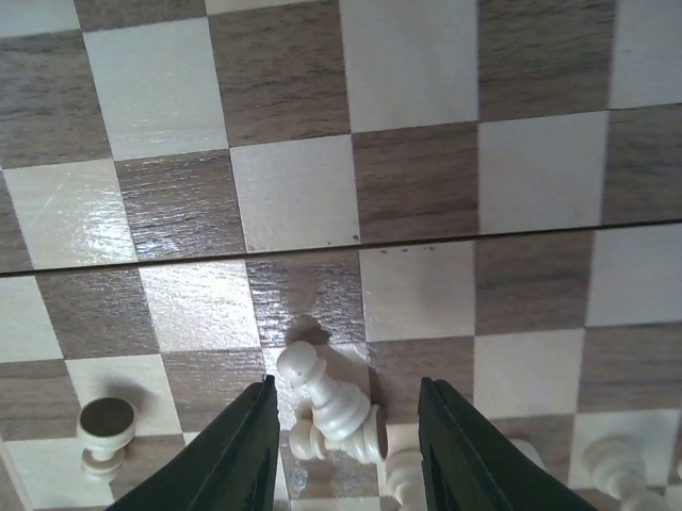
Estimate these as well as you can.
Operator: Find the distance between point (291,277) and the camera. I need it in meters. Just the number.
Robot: 0.114
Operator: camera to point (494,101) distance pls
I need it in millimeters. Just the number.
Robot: 98
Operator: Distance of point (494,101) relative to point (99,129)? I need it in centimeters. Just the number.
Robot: 9.7
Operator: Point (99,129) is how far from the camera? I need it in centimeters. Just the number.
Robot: 10.4
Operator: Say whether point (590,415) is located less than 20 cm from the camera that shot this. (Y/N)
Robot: Y
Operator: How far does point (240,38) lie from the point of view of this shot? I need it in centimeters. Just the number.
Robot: 9.6
